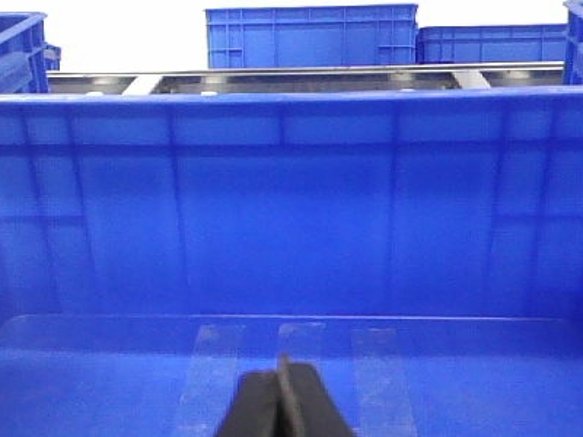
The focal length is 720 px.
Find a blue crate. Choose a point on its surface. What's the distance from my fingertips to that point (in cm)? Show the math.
Where the fingertips would meet: at (283, 422), depth ≈ 11.7 cm
Blue crate: at (306, 37), depth ≈ 147.8 cm
Forward = object depth − fingertip depth = 147.8 − 11.7 = 136.1 cm
Right of the fingertips ≈ 8.2 cm
Down from the fingertips ≈ -41.9 cm
Straight-line distance = √(forward² + right² + down²) = √(136.1² + 8.2² + (-41.9)²) = 142.6 cm
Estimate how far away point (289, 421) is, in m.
0.094
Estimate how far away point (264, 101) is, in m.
0.436
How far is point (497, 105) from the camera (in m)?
0.430
